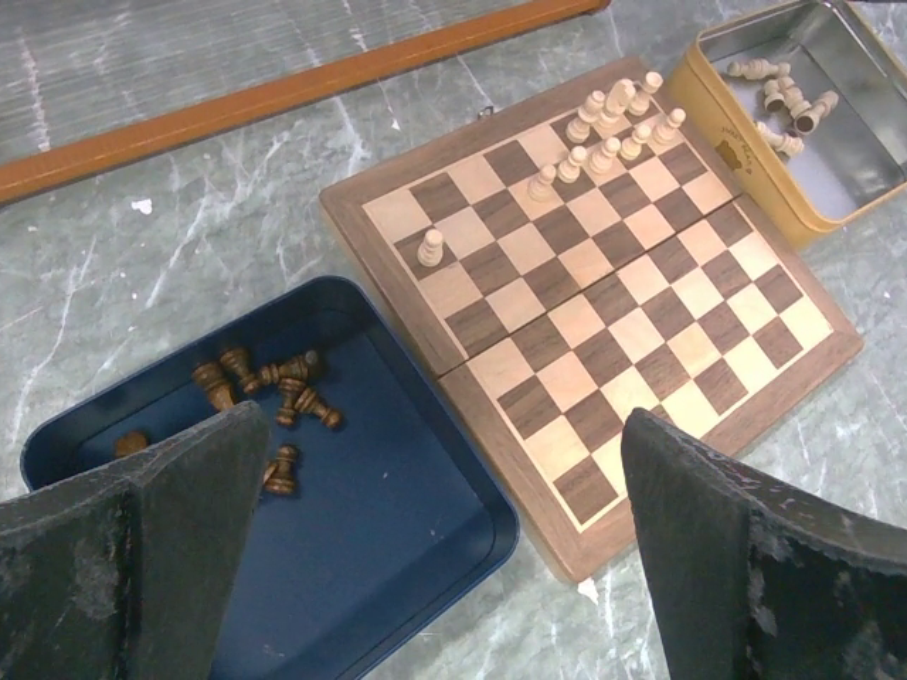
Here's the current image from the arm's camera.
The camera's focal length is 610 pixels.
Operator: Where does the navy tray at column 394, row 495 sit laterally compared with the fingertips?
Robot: left by 3.8 centimeters
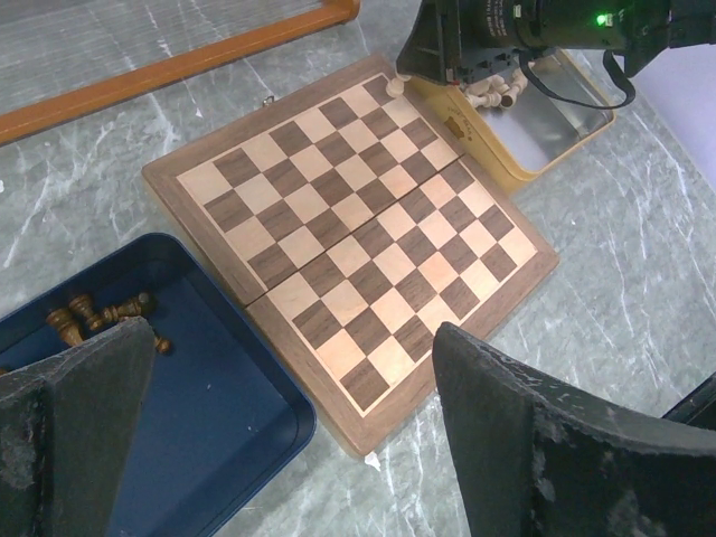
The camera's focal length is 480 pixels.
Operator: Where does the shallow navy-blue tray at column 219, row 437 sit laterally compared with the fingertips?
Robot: left by 6.1 centimeters
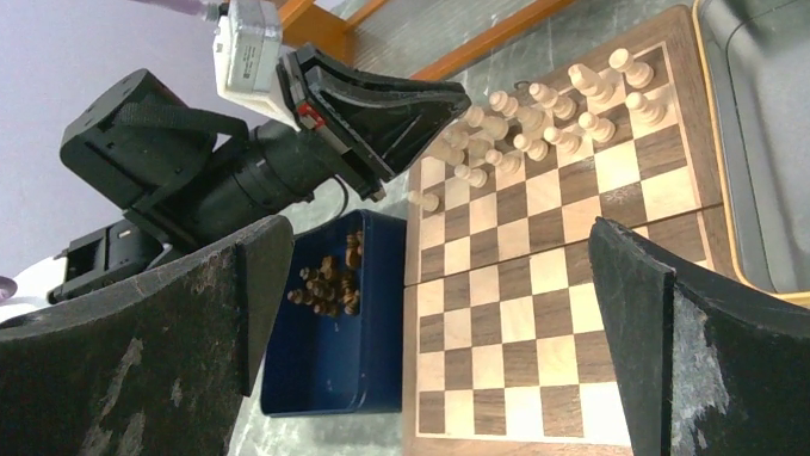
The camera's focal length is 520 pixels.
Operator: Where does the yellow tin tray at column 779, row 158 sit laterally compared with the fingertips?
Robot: right by 18.8 centimeters
